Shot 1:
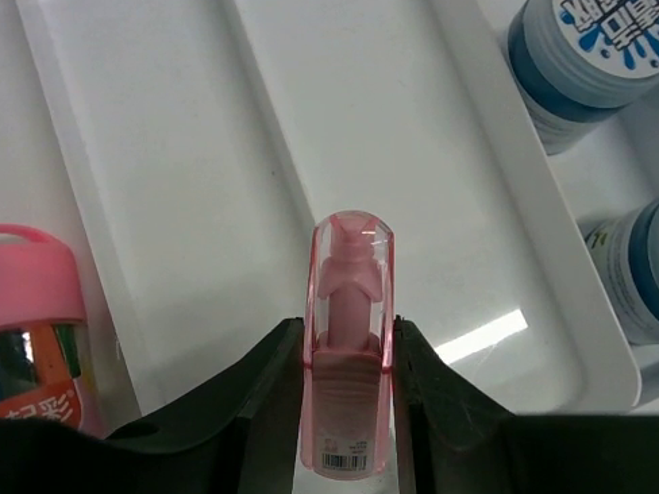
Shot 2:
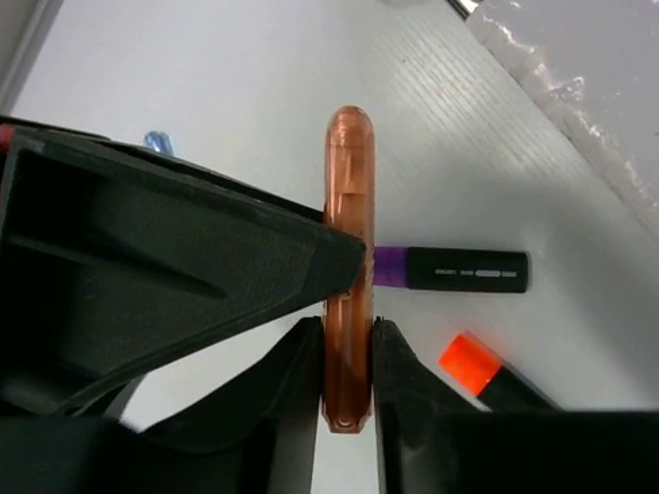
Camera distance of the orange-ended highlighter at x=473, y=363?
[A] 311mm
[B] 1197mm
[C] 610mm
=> A
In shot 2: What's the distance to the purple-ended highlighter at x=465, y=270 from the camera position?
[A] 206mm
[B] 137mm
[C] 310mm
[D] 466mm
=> C
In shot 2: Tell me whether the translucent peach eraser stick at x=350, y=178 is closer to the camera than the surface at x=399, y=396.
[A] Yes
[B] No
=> B
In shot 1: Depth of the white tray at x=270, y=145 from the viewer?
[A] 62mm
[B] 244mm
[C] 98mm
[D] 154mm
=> B
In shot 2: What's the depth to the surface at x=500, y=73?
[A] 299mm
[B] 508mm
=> A
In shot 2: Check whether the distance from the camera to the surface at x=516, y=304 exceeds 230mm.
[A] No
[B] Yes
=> B
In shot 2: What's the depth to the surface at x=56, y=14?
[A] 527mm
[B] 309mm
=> A
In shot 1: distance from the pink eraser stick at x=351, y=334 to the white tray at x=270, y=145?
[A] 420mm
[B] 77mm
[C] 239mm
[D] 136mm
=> D
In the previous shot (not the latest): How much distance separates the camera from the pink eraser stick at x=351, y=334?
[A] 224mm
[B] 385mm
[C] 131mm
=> C
